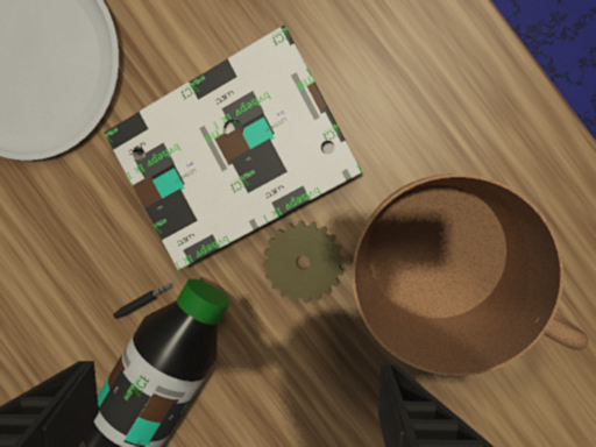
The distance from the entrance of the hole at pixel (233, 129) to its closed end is 0.008 meters.
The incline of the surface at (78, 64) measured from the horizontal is 0 degrees.
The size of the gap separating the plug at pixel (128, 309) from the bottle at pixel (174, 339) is 0.012 meters.
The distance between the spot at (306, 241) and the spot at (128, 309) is 0.130 meters.
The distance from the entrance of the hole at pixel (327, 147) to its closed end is 0.014 meters.
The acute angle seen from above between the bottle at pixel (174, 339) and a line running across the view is 58 degrees.
